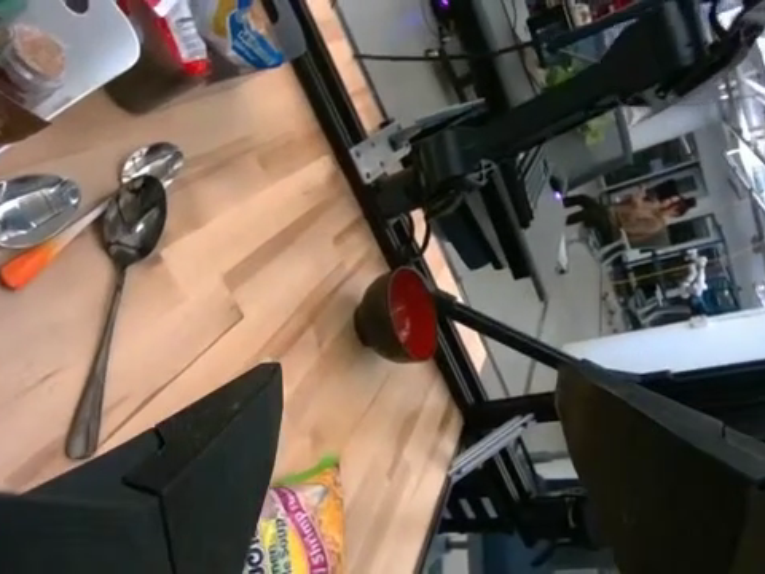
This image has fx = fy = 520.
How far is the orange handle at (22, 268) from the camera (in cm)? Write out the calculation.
True size ≈ 3.8 cm
Edge pixels: (4, 283), (54, 245)
Size in the image = sqrt((54 - 4)^2 + (283 - 245)^2) = 63 px
Distance = focal length * true size / size in the image = 520 * 3.8 / 63 = 31.4 cm
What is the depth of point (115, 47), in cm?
33.0
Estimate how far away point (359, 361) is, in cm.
60.7
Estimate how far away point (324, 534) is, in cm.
41.2
